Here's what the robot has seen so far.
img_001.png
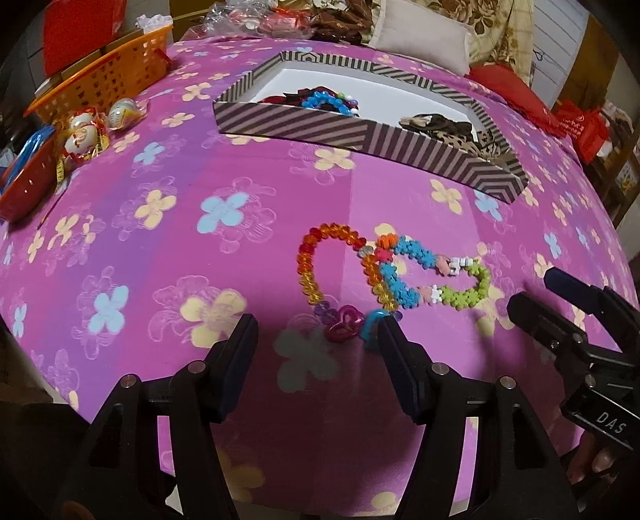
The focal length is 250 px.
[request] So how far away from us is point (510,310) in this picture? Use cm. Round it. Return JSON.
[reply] {"estimate_cm": 11}
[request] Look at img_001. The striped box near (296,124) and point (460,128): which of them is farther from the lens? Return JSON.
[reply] {"estimate": "point (460,128)"}
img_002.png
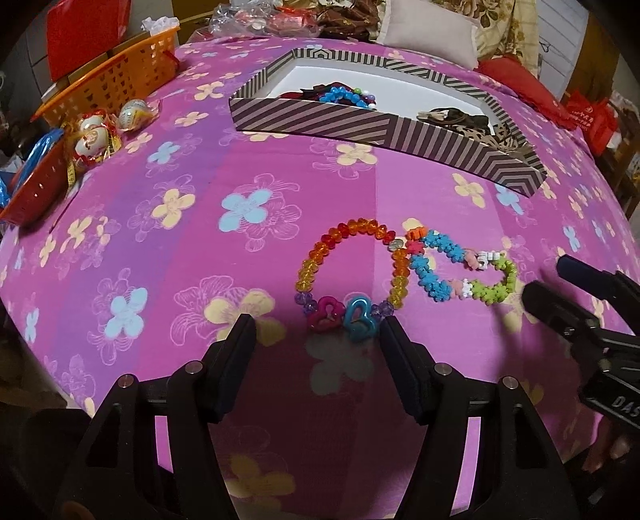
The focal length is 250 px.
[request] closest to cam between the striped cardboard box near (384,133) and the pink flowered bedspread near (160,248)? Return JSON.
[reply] {"estimate": "pink flowered bedspread"}
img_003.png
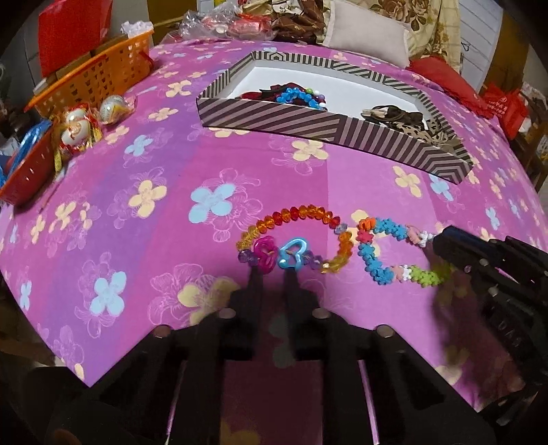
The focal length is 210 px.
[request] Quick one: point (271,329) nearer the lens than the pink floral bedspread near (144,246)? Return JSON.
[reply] {"estimate": true}
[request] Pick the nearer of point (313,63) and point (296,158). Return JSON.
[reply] {"estimate": "point (296,158)"}
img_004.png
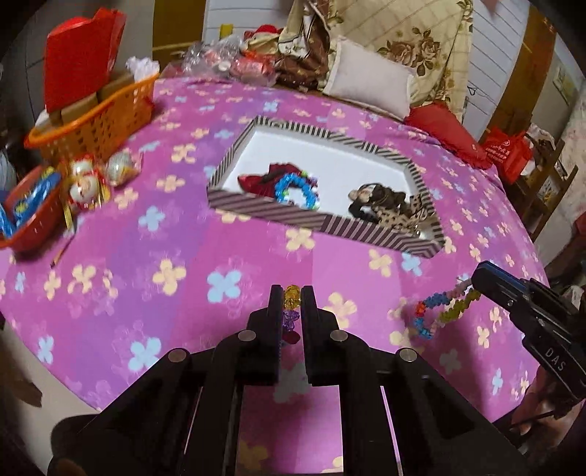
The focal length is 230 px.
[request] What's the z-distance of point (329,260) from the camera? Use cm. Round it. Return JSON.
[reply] {"estimate_cm": 26}
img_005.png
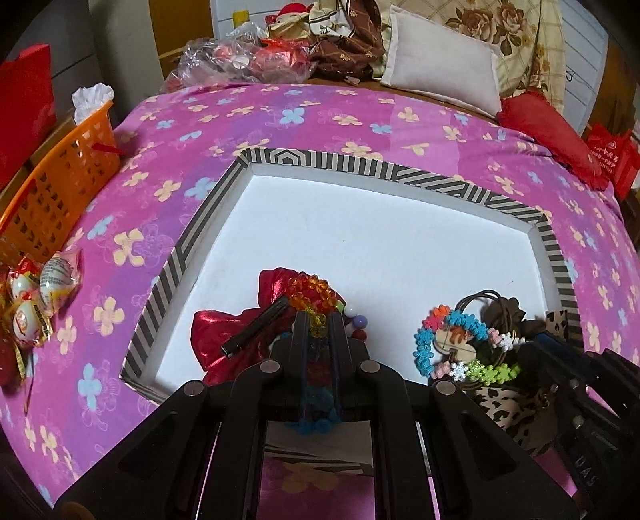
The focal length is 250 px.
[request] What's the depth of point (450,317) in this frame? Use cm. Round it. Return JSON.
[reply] {"estimate_cm": 15}
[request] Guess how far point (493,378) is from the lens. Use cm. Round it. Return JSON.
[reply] {"estimate_cm": 11}
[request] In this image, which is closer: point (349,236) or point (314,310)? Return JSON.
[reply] {"estimate": "point (314,310)"}
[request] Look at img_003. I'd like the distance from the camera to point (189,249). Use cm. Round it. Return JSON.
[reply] {"estimate_cm": 14}
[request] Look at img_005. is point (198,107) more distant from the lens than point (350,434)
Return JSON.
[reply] {"estimate": true}
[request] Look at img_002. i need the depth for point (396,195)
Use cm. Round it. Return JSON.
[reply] {"estimate_cm": 17}
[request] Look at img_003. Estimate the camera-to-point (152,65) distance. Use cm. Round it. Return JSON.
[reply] {"estimate_cm": 35}
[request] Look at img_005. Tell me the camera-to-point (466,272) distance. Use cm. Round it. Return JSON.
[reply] {"estimate_cm": 18}
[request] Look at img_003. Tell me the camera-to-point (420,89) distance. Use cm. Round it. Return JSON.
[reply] {"estimate_cm": 39}
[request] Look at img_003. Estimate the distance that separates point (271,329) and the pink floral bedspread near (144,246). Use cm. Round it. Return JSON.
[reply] {"estimate_cm": 11}
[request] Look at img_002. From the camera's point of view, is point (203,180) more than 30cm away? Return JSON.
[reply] {"estimate": false}
